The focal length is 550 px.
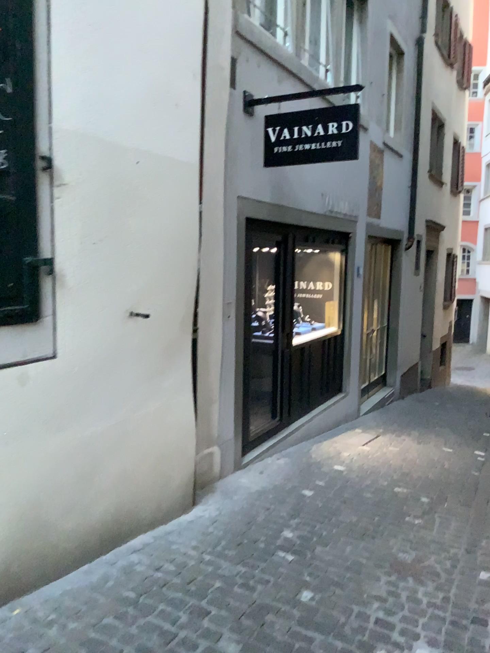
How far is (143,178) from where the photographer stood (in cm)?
281

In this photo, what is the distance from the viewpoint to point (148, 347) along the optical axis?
297 cm

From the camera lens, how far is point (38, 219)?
226 cm

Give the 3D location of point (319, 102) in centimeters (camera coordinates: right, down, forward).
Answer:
(57, -164, 412)

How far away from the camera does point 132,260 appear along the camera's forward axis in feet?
9.16

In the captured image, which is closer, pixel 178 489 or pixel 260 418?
pixel 178 489

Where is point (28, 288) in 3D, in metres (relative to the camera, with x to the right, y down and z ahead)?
(-0.88, -0.13, 2.23)

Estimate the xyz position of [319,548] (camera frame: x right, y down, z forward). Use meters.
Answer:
(0.44, 1.33, 3.17)

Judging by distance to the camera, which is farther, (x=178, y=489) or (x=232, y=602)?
(x=178, y=489)

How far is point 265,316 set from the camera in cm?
489

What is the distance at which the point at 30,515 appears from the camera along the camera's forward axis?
7.72 ft

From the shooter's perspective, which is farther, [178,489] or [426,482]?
[426,482]

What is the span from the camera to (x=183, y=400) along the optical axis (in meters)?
3.36

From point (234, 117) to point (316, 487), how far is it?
9.71 ft

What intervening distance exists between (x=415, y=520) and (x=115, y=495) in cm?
219

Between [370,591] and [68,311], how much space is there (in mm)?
1998

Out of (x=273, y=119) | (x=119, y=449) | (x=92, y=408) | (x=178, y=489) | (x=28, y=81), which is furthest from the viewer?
(x=273, y=119)

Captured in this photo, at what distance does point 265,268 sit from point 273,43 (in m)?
1.85

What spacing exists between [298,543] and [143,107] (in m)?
2.57

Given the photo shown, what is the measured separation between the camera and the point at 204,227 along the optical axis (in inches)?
149

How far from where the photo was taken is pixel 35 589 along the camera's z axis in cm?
243

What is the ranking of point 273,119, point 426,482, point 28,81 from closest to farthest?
point 28,81
point 273,119
point 426,482

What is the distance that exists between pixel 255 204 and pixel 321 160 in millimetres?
692
